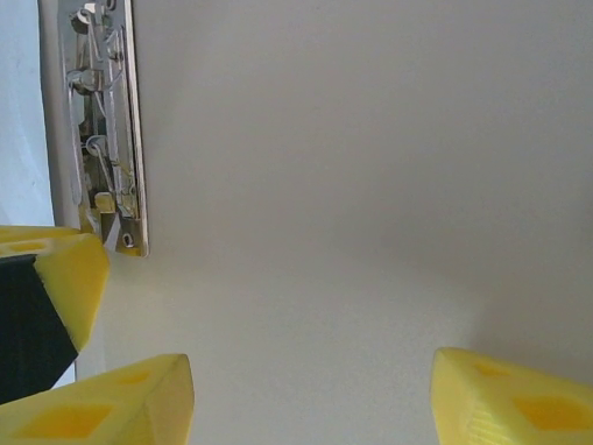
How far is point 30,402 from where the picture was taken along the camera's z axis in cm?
7.3

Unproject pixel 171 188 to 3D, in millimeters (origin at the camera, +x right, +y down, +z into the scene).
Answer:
(-43, -12, 157)

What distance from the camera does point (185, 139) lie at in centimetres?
14.8

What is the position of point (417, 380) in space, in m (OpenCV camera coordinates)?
(0.029, 0.037, 0.109)

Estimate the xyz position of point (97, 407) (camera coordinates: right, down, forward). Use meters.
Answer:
(-0.031, 0.029, 0.073)

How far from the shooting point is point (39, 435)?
7.0 centimetres

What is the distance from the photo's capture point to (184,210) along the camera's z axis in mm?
155

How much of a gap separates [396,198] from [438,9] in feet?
0.14

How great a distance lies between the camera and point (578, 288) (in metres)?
0.08

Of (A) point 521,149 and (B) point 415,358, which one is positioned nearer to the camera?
(A) point 521,149

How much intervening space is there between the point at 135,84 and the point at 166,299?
79mm

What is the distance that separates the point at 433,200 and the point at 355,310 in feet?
0.12

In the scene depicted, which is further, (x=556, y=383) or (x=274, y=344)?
(x=274, y=344)

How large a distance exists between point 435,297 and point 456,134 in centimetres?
3.6

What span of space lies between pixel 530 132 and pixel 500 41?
0.02m

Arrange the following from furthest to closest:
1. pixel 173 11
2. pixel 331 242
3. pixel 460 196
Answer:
pixel 173 11 → pixel 331 242 → pixel 460 196

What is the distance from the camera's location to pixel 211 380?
161mm

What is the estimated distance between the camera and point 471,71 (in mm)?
89

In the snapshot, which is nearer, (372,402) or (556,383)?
(556,383)

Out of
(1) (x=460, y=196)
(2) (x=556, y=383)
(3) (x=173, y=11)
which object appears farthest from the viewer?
(3) (x=173, y=11)

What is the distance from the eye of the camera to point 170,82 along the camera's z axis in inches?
5.87

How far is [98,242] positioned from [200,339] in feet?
0.18

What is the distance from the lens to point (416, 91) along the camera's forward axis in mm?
97
